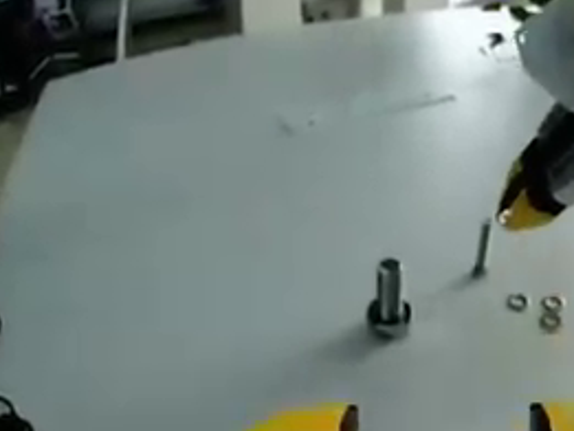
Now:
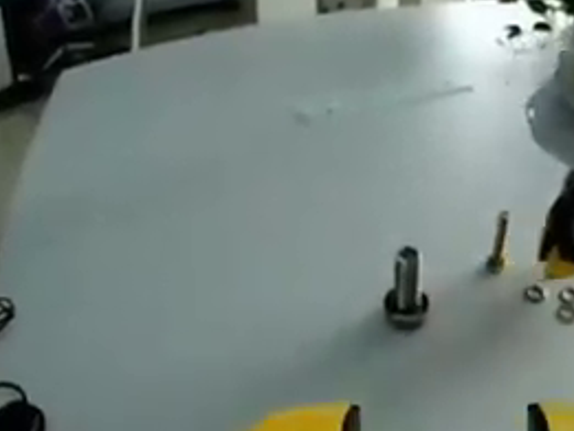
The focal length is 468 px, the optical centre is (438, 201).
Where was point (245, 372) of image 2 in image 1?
[231, 383]
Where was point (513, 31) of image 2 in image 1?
[496, 40]
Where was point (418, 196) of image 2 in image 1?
[402, 206]
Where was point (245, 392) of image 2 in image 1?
[231, 403]
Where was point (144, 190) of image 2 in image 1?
[129, 202]
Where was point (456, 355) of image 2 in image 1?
[441, 363]
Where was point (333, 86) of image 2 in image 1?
[316, 97]
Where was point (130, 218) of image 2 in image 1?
[116, 230]
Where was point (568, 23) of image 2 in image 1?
hidden
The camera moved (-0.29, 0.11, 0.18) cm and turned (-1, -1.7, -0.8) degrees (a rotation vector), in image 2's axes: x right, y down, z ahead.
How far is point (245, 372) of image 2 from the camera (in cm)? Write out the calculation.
In image 1: (231, 383)
Lens distortion: too large to triangulate
Estimated depth ≈ 30.2 cm
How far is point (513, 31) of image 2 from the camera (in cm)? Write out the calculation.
In image 1: (496, 40)
Lens distortion: too large to triangulate
Estimated depth ≈ 89.8 cm
